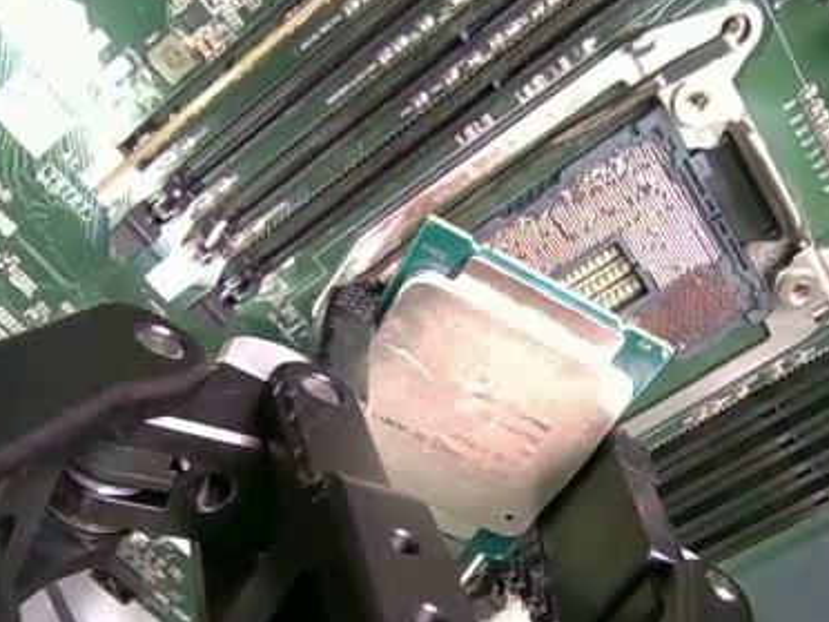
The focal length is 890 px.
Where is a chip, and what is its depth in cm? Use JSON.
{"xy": [498, 386], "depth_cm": 14.2}
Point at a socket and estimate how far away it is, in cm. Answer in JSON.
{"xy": [654, 219], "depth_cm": 17.6}
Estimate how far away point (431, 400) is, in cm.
14.4
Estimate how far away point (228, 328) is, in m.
0.192
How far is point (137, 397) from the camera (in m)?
0.101
